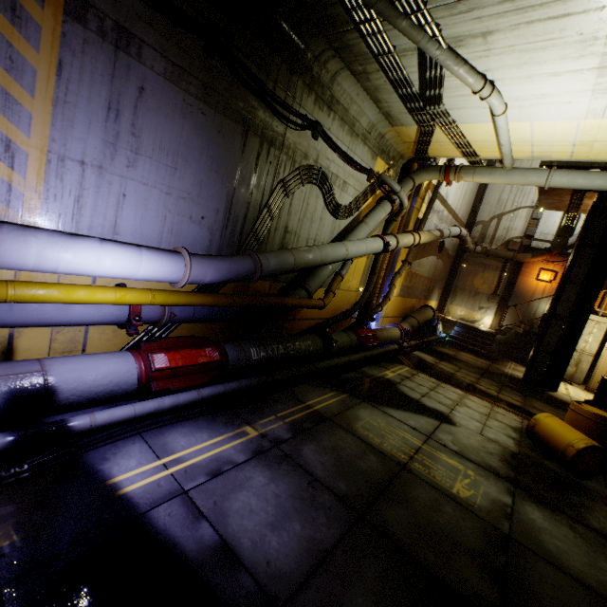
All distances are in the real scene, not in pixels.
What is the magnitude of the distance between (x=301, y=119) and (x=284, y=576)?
780cm

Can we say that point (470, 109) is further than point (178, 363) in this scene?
Yes

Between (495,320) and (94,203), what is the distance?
70.9 feet

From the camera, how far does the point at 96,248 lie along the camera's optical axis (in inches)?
142

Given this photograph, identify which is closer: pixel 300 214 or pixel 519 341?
pixel 300 214

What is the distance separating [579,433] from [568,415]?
96cm

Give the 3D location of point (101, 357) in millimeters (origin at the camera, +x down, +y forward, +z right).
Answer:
(752, 4262, -2830)

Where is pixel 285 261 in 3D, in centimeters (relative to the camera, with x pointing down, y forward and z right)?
(-86, 618, -36)

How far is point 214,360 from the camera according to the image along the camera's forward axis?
5426 mm

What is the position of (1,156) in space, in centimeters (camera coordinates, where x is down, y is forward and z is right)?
(-174, 361, -360)

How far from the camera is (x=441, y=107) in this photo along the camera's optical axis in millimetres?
7215

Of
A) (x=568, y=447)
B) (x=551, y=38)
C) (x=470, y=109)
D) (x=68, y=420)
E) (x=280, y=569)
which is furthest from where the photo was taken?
(x=470, y=109)

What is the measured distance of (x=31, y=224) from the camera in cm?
400

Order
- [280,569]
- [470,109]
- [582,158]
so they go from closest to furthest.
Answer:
1. [280,569]
2. [470,109]
3. [582,158]

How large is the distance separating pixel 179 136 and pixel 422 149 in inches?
313

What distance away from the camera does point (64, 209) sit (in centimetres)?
420

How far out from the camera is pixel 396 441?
5.64 meters

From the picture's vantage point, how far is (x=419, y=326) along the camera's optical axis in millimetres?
14672

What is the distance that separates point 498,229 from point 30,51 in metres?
22.5

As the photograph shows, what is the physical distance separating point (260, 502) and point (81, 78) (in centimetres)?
577

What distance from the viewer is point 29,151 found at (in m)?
3.78

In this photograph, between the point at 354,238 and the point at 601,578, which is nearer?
the point at 601,578

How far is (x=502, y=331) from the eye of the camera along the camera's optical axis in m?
17.6
